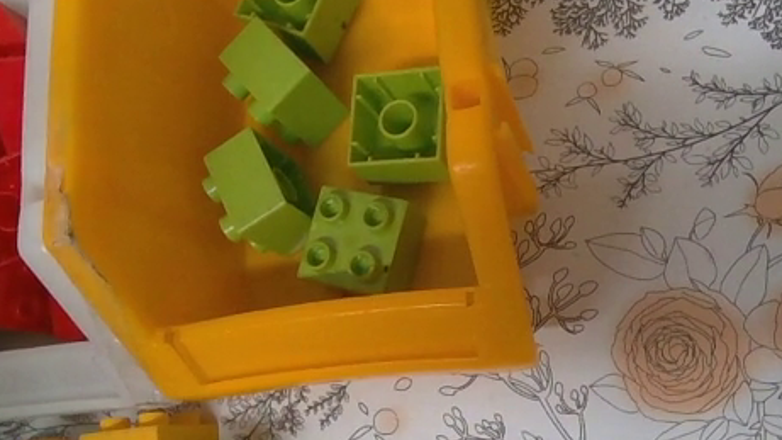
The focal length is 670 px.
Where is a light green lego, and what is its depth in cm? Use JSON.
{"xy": [292, 102], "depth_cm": 21.7}
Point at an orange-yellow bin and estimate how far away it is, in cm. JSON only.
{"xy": [221, 321], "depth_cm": 19.2}
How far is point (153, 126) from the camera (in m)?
0.203
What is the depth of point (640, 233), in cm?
20.9
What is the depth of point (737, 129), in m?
0.205
